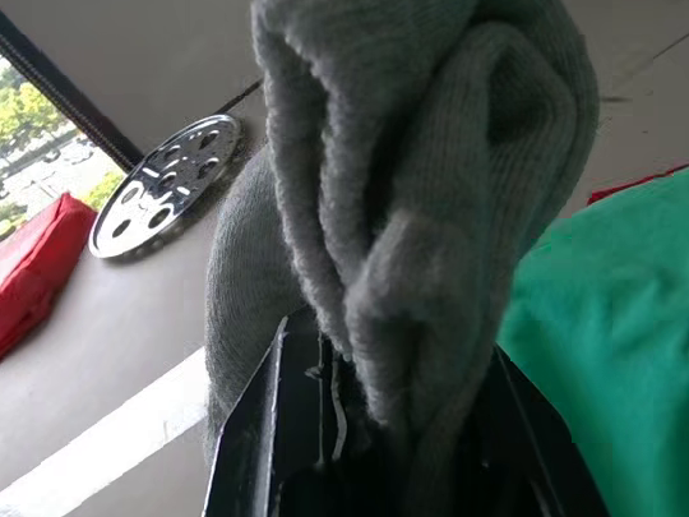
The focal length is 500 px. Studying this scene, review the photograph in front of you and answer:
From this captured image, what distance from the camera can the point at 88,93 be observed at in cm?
72.3

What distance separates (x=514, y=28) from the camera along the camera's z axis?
62 mm

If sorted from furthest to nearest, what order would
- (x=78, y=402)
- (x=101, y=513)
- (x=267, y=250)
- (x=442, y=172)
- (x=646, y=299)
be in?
1. (x=78, y=402)
2. (x=101, y=513)
3. (x=646, y=299)
4. (x=267, y=250)
5. (x=442, y=172)

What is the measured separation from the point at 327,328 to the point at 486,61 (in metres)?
0.039

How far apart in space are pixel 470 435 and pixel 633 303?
0.470ft

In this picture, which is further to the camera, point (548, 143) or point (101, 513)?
point (101, 513)

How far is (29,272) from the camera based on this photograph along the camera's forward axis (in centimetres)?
51.0

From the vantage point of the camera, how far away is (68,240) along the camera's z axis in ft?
1.874

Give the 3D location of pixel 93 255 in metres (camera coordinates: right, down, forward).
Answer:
(-0.284, -0.003, 0.554)

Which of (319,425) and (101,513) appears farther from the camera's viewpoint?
(101,513)

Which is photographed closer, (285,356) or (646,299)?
(285,356)

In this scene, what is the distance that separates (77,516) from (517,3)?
0.345 m

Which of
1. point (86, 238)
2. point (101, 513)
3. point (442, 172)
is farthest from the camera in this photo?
point (86, 238)

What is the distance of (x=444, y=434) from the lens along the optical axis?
59 mm

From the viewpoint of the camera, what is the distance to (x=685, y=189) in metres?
0.203

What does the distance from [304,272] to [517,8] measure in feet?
0.141

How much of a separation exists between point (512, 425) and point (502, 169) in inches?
1.23

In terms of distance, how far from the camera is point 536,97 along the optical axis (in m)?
0.063

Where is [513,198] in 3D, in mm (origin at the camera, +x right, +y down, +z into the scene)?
(21, -7, 62)

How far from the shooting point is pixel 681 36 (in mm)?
298

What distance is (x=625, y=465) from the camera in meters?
0.157

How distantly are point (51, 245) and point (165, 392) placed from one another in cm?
33.1

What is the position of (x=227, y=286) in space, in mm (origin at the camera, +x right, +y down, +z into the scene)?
(-26, 6, 111)
